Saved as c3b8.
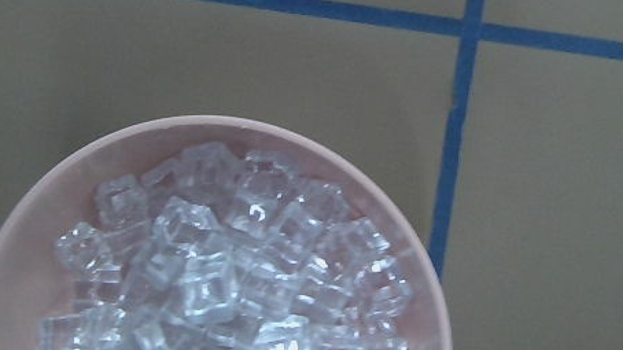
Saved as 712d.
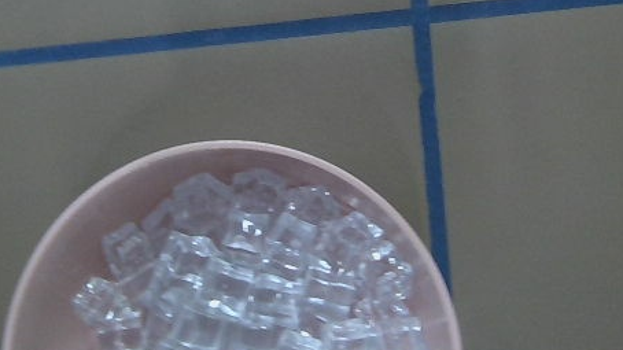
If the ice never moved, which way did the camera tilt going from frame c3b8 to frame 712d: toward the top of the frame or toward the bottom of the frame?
toward the top of the frame
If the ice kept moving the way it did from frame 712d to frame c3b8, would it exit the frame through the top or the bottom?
the top
